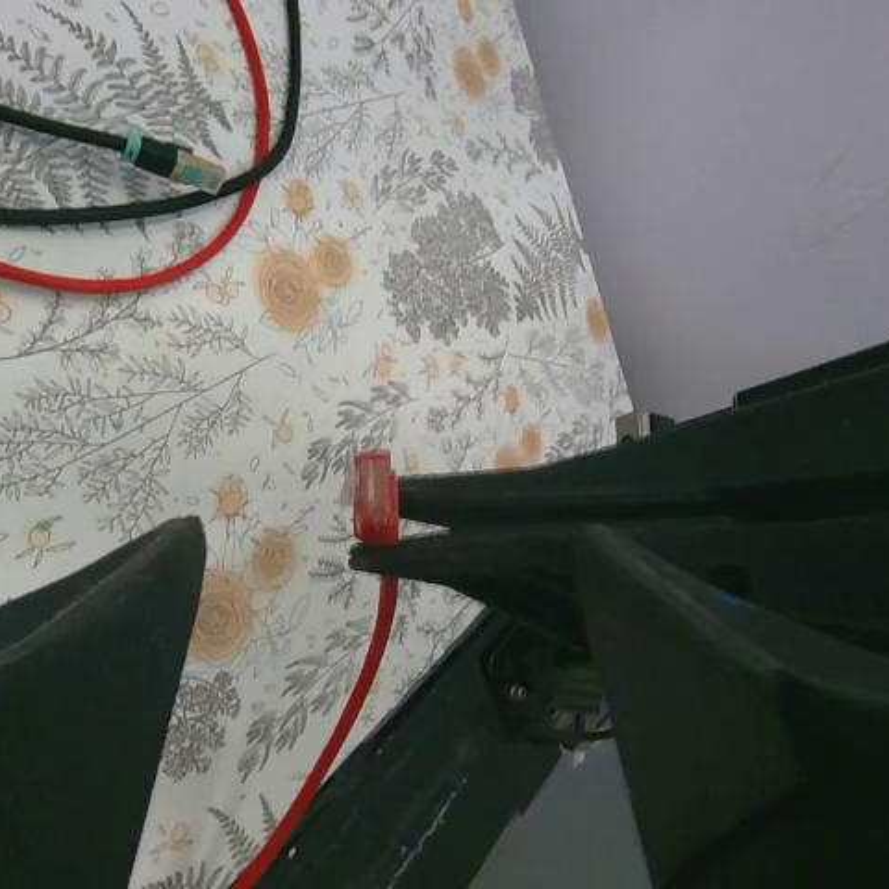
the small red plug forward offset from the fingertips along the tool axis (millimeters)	20
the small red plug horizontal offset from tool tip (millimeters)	3 to the left
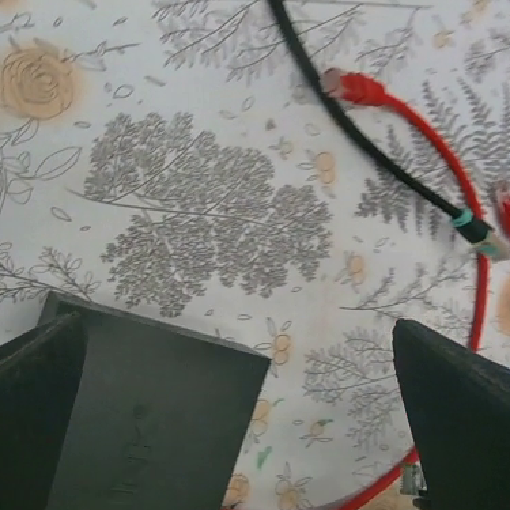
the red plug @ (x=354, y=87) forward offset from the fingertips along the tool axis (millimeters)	147
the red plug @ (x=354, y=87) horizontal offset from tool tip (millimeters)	54 to the right
